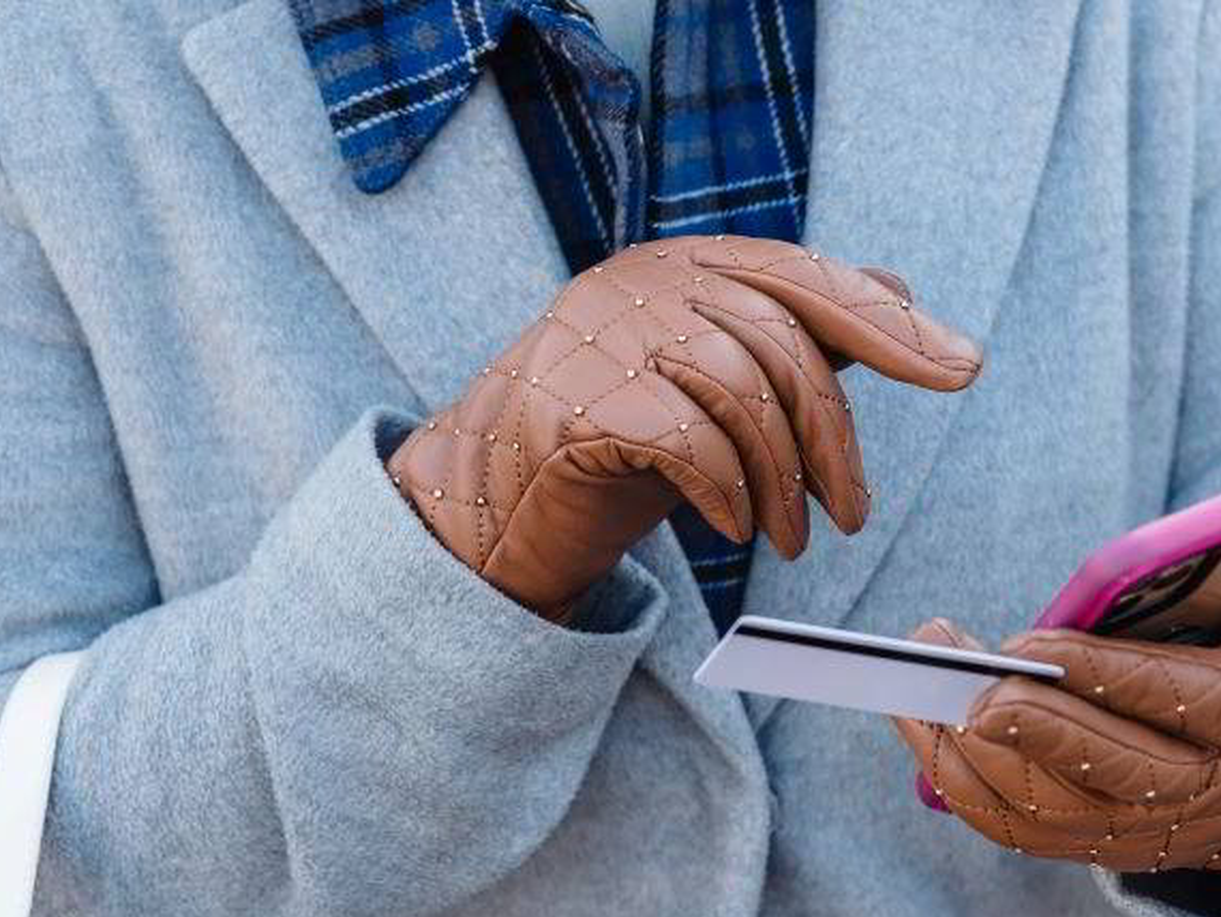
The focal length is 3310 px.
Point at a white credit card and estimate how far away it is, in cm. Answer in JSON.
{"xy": [860, 671], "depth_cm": 73.4}
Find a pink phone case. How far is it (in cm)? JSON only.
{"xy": [1207, 536], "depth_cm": 76.1}
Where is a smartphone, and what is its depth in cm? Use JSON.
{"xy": [1207, 558], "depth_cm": 79.9}
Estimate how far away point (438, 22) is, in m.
0.864
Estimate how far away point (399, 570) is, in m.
0.796
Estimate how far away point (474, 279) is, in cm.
86.6
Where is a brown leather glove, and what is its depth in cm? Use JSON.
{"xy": [667, 412], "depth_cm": 74.5}
